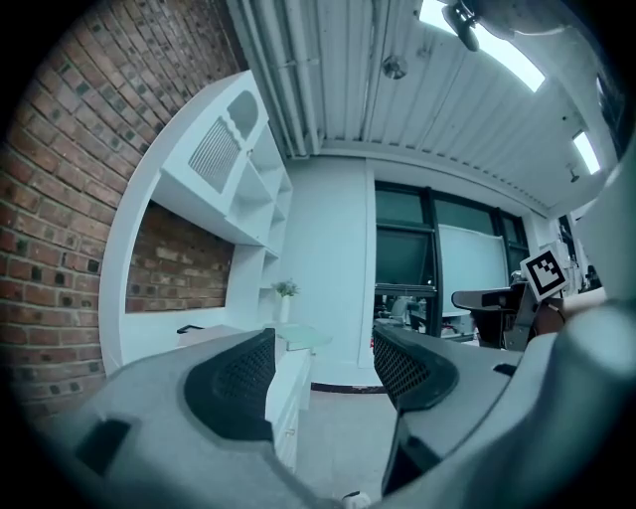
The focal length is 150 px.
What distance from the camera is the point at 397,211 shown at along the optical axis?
1917 millimetres

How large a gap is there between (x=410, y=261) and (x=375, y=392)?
1582 millimetres

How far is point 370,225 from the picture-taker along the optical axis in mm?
1543

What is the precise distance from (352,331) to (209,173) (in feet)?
4.931

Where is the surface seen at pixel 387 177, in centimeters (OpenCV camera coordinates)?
(90.9, -112.6, 193.1)

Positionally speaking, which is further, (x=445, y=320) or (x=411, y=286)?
(x=445, y=320)

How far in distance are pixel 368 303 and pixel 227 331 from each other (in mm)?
1193

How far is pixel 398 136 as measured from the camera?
4.881ft

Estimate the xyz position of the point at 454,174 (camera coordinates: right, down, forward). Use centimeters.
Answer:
(184.8, -114.9, 157.2)

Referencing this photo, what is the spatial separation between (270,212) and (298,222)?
1.905 ft

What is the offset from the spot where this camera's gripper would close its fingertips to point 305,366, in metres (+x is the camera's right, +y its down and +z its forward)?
(-0.080, 0.388, 0.409)

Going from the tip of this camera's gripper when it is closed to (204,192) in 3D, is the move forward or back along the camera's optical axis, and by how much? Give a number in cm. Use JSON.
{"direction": "forward", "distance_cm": 27.6}

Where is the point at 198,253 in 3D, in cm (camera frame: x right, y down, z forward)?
(-69.7, -1.5, 69.7)

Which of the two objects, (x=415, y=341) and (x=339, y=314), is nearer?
(x=415, y=341)

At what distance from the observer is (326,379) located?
4.000 feet

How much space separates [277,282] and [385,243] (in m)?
1.390

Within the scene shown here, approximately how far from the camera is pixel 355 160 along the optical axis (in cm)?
173.8

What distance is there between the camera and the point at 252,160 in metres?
0.939

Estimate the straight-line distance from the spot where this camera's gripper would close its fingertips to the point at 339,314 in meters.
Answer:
1.343

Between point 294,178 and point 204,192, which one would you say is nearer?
point 204,192

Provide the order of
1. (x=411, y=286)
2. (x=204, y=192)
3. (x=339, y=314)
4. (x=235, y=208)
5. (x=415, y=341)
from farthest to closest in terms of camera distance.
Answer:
(x=411, y=286) → (x=339, y=314) → (x=235, y=208) → (x=204, y=192) → (x=415, y=341)

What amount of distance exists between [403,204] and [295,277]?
1782 mm

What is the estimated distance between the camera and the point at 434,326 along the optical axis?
5.071 ft

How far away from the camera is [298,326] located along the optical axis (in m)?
0.844

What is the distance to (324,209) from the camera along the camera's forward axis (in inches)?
61.78

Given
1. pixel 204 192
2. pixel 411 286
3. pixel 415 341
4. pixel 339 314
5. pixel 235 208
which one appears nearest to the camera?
pixel 415 341

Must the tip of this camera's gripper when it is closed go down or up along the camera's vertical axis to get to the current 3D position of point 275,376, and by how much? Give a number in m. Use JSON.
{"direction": "down", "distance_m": 0.303}
